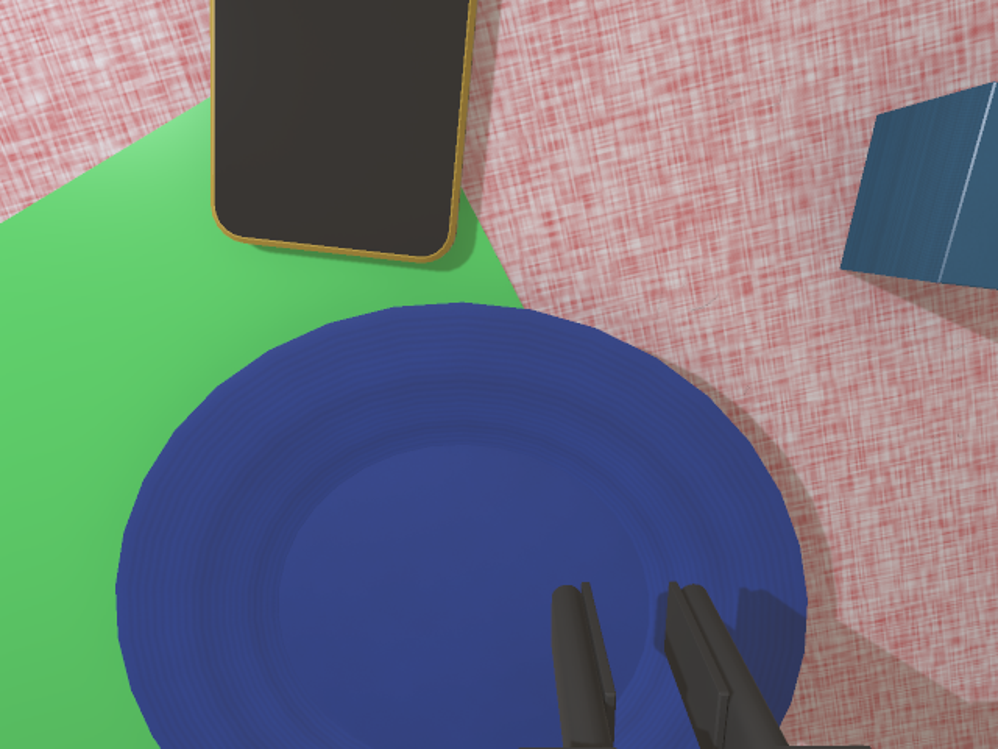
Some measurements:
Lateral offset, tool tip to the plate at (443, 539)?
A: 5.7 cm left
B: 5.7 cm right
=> A
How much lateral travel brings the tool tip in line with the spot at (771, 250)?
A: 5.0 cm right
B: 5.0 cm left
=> A
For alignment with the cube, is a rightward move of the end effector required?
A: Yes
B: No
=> A
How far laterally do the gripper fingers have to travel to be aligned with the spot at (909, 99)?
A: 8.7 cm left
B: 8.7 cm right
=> B
